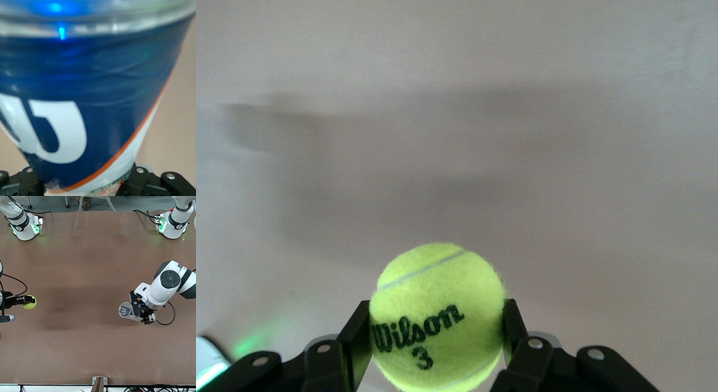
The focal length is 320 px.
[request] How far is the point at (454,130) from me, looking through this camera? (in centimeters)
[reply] 38.0
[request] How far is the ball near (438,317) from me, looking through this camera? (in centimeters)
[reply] 12.6
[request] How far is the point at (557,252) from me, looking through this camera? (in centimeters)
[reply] 38.6
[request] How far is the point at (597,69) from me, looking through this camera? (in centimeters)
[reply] 30.1
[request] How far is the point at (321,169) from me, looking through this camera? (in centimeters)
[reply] 47.9
